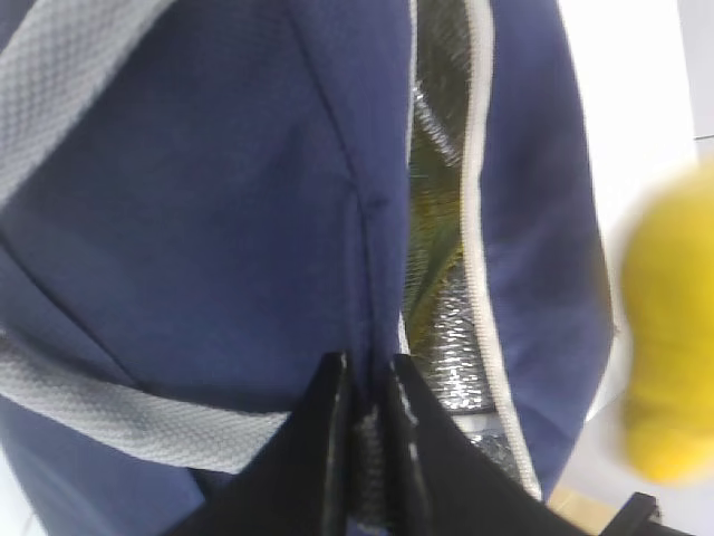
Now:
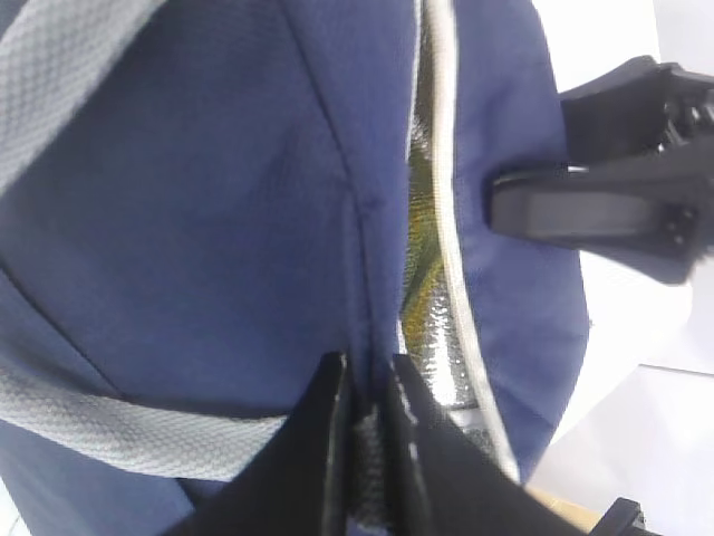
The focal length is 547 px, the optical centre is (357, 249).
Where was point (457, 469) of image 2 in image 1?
on the gripper
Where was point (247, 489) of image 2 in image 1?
on the gripper
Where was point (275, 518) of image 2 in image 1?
on the gripper
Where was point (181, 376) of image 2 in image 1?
[184, 369]
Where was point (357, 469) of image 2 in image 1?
on the gripper
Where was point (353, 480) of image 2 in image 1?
on the gripper
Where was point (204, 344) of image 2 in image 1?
[207, 337]
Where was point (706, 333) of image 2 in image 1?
out of view
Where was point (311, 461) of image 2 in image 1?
on the gripper
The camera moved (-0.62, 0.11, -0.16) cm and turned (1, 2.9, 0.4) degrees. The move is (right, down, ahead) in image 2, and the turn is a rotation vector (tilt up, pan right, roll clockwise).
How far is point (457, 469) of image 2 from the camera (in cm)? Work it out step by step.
Match in image 1: it moves with the camera, so can't triangulate
Depth ≈ 7.5 cm
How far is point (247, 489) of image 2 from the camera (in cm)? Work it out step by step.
Match in image 1: it moves with the camera, so can't triangulate
Depth ≈ 7.0 cm
